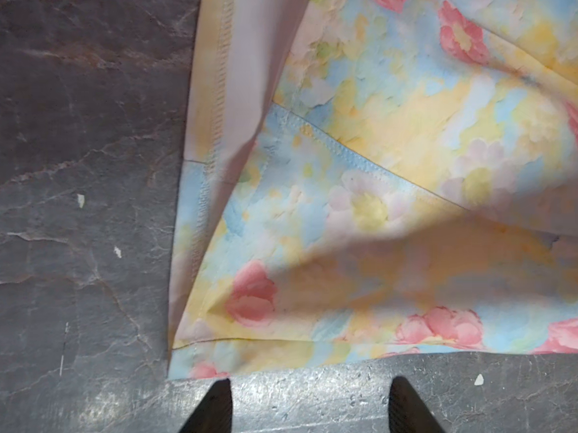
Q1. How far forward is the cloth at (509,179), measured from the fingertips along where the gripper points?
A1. About 12.8 centimeters

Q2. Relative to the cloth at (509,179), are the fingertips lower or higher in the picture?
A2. Lower

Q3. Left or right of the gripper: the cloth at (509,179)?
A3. Right

